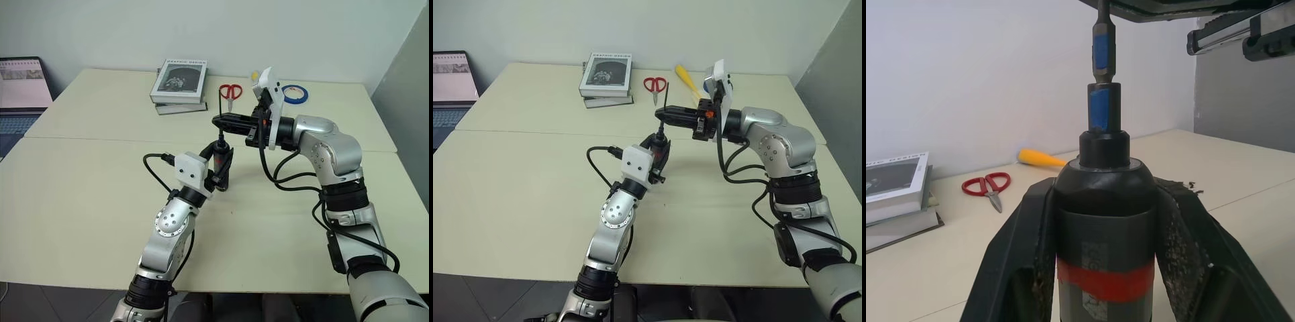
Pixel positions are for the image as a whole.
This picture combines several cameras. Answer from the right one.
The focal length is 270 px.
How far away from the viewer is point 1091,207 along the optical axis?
7.8 cm

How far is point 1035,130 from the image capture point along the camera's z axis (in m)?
0.625

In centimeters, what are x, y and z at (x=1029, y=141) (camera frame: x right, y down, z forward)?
(-12.0, -4.9, 62.6)

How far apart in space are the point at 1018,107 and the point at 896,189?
1.035ft

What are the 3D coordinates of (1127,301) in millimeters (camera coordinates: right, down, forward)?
(15, 44, 83)

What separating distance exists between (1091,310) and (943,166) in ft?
1.840

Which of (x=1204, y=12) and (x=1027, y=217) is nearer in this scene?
(x=1027, y=217)

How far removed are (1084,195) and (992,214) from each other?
348mm

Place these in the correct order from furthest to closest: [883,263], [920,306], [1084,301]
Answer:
[883,263] > [920,306] > [1084,301]

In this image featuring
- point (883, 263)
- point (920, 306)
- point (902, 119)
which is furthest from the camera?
point (902, 119)

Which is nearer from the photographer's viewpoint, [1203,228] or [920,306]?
[1203,228]

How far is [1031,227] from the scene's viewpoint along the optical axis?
68mm

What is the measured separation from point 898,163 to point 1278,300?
54.5 centimetres

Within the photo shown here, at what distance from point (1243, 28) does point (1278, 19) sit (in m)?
0.013

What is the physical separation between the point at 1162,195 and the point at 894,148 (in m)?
0.586

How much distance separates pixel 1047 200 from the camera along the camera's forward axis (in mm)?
80

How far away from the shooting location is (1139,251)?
0.080 meters

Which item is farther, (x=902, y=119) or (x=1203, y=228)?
(x=902, y=119)

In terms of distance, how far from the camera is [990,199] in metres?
0.440

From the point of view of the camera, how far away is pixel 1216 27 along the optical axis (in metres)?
0.114

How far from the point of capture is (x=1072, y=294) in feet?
0.287

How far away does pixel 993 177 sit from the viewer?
0.550 m

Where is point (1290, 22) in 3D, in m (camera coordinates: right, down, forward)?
(0.071, -0.047, 0.088)
